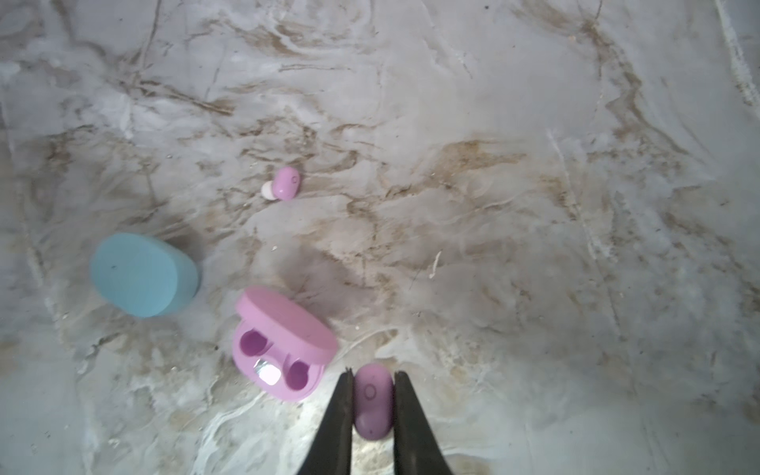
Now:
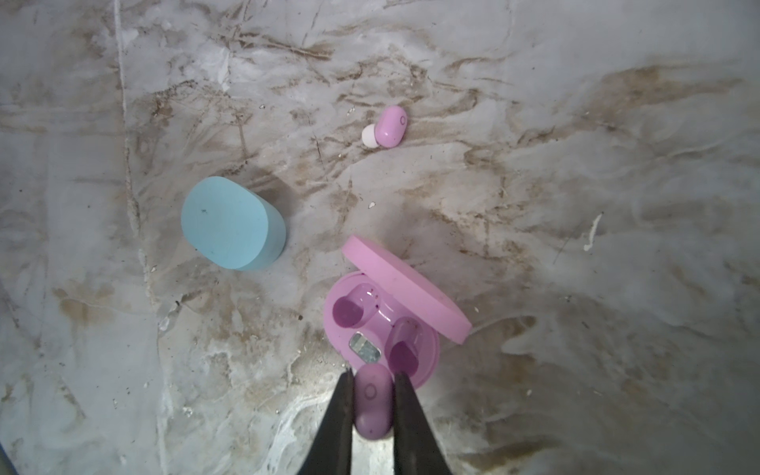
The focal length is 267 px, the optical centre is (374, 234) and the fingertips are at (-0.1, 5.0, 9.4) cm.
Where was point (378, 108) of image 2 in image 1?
[277, 163]
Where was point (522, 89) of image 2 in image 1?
[389, 152]
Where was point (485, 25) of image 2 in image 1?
[362, 96]
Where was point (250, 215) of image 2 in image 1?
[160, 268]
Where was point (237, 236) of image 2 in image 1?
[147, 288]
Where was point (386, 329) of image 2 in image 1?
[282, 355]
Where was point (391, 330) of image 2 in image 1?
[287, 355]
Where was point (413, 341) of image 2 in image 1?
[304, 361]
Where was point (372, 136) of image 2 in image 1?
[269, 191]
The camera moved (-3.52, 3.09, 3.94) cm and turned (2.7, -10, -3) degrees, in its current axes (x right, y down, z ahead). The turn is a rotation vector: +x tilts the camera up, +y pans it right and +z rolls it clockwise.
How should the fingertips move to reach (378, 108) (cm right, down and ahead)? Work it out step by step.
In image 1: (277, 163)
Lens distortion: small
Corrected for the turn = (277, 163) rotated by (-2.7, 10, 3) degrees = (331, 176)
Disparity in y = 176 - 108 = 68 px
Pixels from centre = 176 - 234 = -58 px
Depth = (focal length · move down - pixels from centre · move ahead) / disparity = (267 · 3.09 - (-58) · 3.94) / 68 = (825.03 - (-228.52)) / 68 = 1053.55 / 68 = 15.5 cm
Right of the camera ≈ 0.3 cm
Down from the camera ≈ -6.8 cm
From the fingertips = (right, down, depth) - fingertips = (0.3, -6.8, 15.5) - (-0.1, 5.0, 9.4) = (0.4, -11.8, 6.1) cm
Between the fingers? no
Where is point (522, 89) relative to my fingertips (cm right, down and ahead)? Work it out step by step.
In image 1: (389, 152)
Lens distortion: small
Corrected for the turn = (389, 152) rotated by (-2.7, 10, 3) degrees = (440, 166)
Disparity in x = 440 - 522 = -82 px
Pixels from centre = 440 - 374 = 66 px
Depth = (focal length · move right - pixels from centre · move ahead) / disparity = (267 · (-3.52) - 66 · 3.94) / (-82) = (-939.84 - 260.04) / (-82) = -1199.88 / (-82) = 14.6 cm
Right of the camera ≈ 8.1 cm
Down from the camera ≈ -7.5 cm
From the fingertips = (right, down, depth) - fingertips = (8.1, -7.5, 14.6) - (-0.1, 5.0, 9.4) = (8.2, -12.5, 5.2) cm
Between the fingers? no
